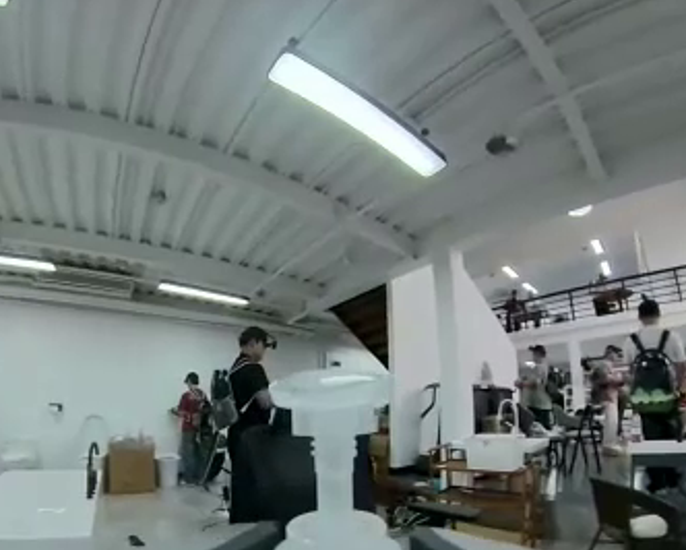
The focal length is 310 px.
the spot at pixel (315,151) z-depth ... 8 ft
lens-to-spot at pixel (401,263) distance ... 12 ft
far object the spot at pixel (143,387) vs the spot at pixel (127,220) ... the spot at pixel (143,387)
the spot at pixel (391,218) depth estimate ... 11 ft
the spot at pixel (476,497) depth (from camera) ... 6 ft
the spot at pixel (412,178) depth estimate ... 9 ft
